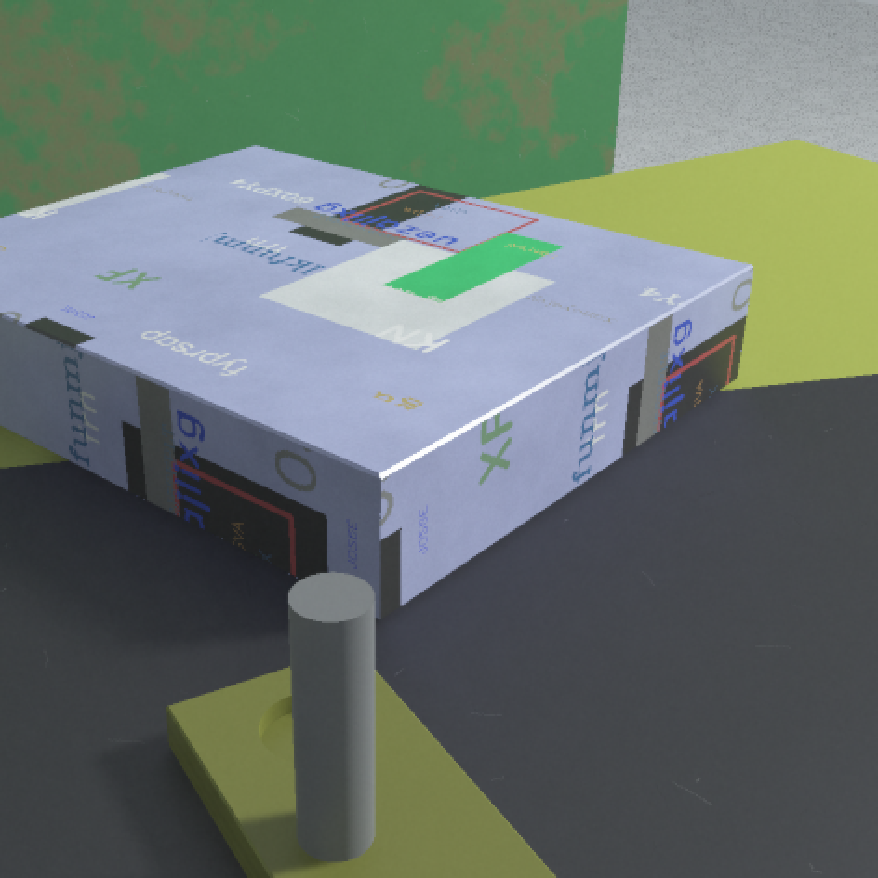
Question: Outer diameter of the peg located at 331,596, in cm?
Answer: 1.5

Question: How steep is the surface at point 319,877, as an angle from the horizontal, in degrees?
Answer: 0

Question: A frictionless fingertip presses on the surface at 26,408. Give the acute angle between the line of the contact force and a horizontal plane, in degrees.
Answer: 0

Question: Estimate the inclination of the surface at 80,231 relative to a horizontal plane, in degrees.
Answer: 0

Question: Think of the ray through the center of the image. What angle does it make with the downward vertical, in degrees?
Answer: 62

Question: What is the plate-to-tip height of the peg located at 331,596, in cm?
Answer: 5.4

